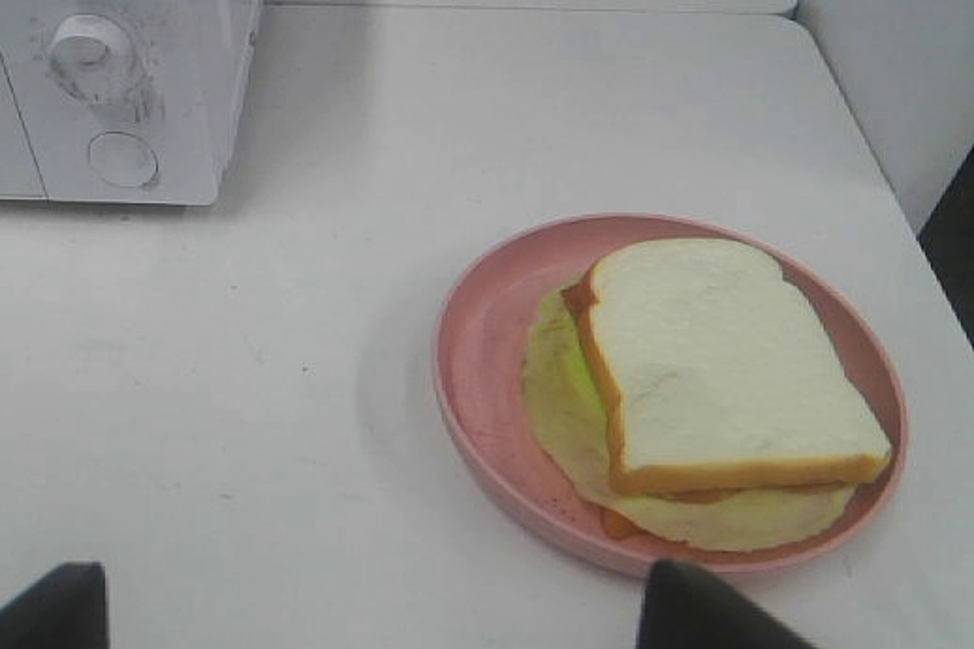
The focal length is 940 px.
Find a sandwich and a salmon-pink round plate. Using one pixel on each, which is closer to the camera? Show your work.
Sandwich: at (691, 397), depth ≈ 38.9 cm
Salmon-pink round plate: at (491, 307), depth ≈ 47.4 cm
Depths: 38.9 < 47.4
Answer: sandwich
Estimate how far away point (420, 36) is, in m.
0.656
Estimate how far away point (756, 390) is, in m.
0.391
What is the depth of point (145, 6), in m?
0.427
